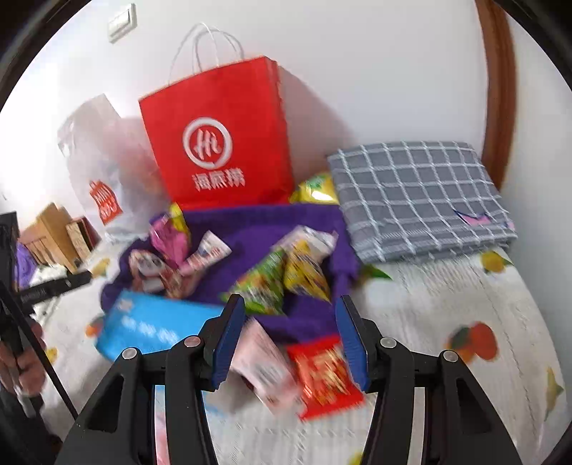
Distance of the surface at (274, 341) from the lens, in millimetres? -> 203 millimetres
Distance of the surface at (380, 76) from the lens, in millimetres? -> 294 millimetres
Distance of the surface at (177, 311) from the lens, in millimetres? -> 178 millimetres
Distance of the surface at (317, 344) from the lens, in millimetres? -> 180 millimetres
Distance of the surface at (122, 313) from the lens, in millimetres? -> 177 millimetres
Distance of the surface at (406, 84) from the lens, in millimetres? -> 294 millimetres
